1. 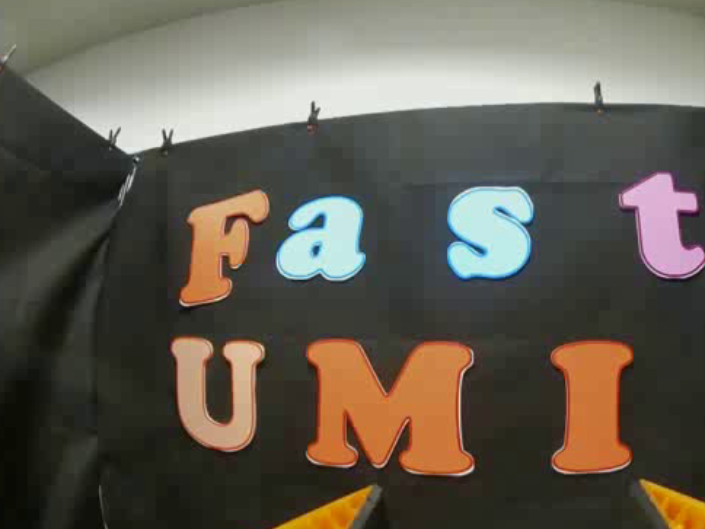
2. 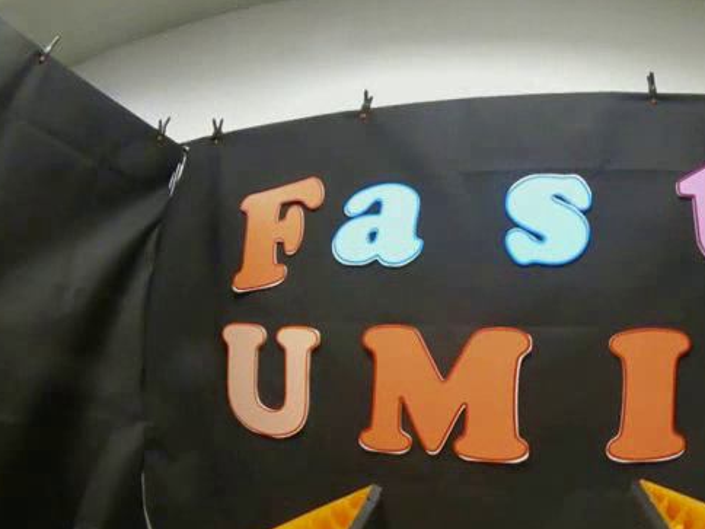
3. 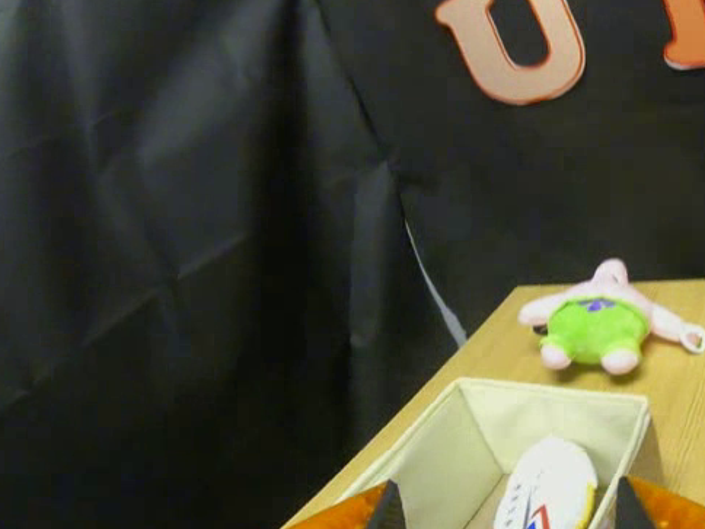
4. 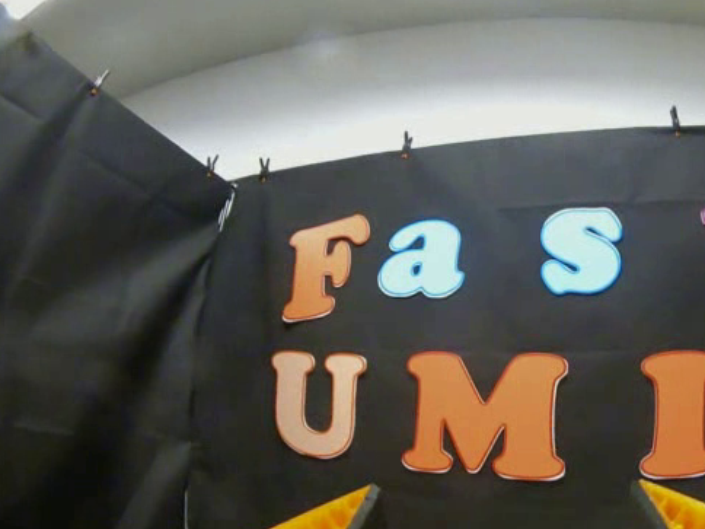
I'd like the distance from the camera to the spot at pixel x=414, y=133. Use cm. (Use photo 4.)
164.4 cm
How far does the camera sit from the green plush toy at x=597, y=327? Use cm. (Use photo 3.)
52.7 cm
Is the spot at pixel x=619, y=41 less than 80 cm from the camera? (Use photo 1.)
no
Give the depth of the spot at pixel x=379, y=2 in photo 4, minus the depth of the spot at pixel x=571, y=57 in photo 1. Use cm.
53.6 cm
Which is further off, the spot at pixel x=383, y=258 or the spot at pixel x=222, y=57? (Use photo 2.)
the spot at pixel x=222, y=57
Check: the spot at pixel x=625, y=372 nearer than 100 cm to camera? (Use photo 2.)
yes
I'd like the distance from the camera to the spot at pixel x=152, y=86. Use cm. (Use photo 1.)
234.8 cm
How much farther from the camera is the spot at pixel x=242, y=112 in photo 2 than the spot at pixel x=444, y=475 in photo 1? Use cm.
128.9 cm
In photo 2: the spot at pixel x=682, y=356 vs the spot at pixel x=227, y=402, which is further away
the spot at pixel x=227, y=402
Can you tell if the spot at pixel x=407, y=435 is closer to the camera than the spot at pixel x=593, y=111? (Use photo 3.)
yes
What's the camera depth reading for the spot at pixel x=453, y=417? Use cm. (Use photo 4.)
99.5 cm
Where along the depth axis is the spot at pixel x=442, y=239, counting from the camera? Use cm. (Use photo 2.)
109.6 cm
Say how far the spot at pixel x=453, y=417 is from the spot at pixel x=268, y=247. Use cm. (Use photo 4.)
90.3 cm
